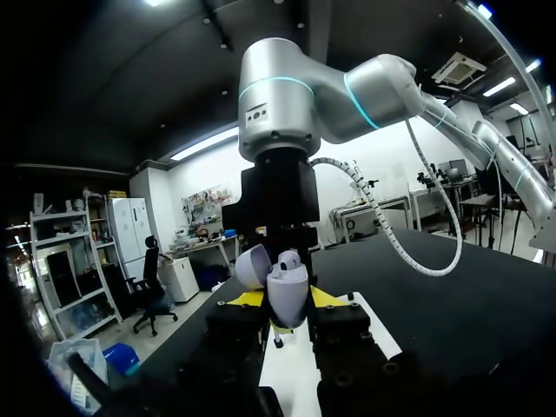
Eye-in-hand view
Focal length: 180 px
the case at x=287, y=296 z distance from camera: 0.3ft
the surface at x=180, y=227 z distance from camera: 11.0ft
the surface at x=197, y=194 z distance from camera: 10.7ft
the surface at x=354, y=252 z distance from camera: 1.8ft
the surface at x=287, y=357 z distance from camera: 0.6ft
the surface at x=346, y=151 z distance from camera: 9.4ft
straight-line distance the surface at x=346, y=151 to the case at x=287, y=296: 10.4ft
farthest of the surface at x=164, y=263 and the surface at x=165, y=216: The surface at x=165, y=216
